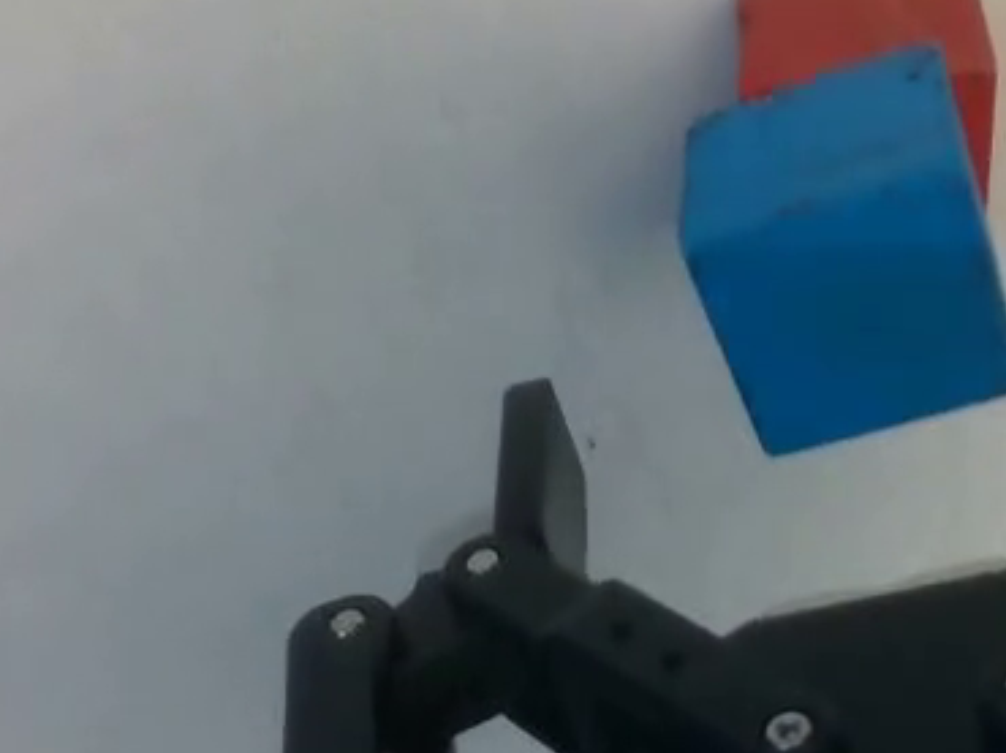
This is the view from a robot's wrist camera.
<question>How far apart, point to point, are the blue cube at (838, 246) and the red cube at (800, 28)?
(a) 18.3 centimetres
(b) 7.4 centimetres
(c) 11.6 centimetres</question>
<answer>b</answer>
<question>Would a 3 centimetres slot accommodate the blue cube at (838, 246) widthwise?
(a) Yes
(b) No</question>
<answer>b</answer>
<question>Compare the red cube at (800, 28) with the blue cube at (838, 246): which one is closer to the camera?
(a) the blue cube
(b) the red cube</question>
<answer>a</answer>
